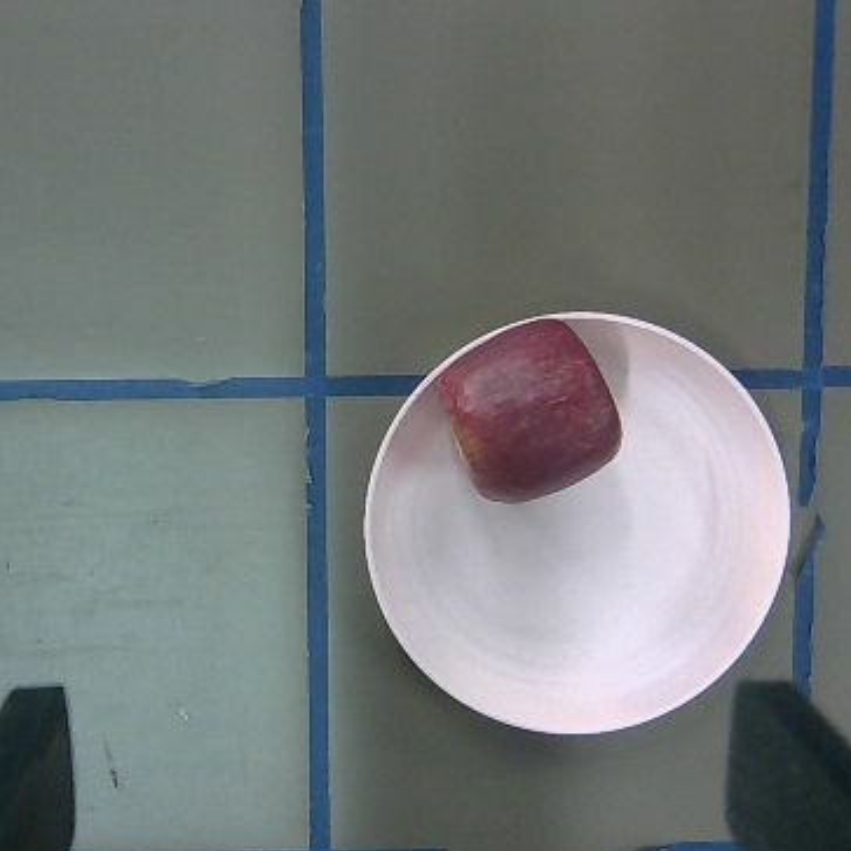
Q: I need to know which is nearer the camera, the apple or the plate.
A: apple
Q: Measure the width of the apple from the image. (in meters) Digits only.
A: 0.066
